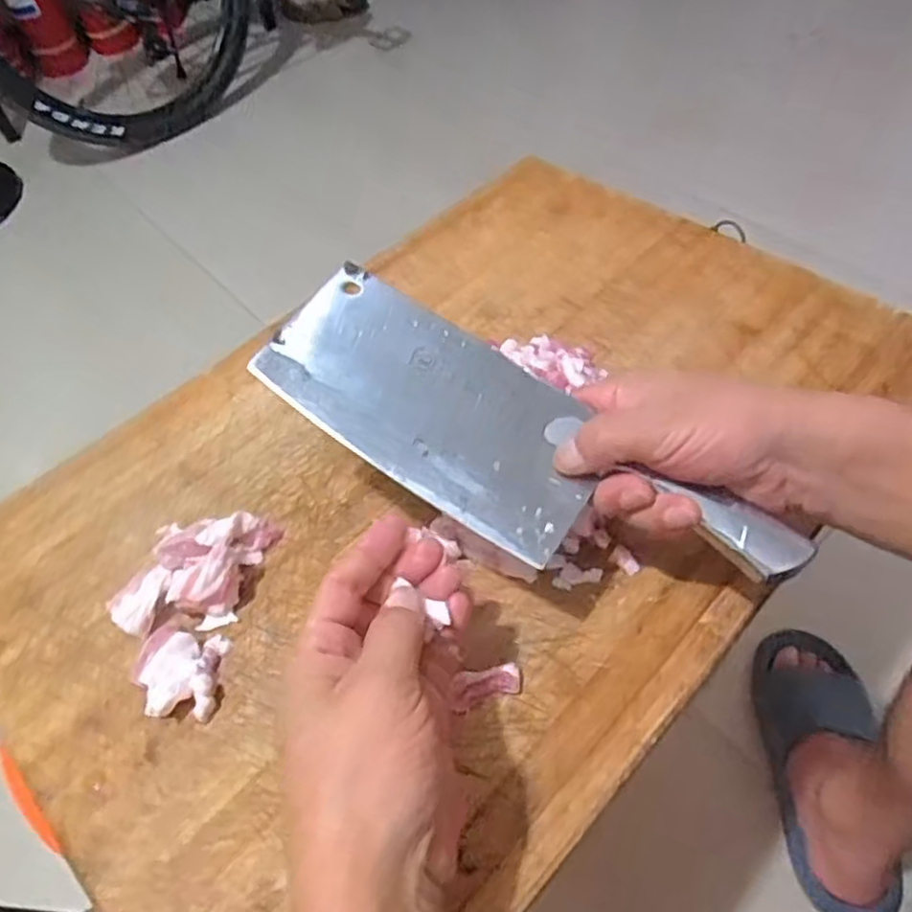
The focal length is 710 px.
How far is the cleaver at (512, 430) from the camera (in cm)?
35.8
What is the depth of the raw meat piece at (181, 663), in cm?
37.7
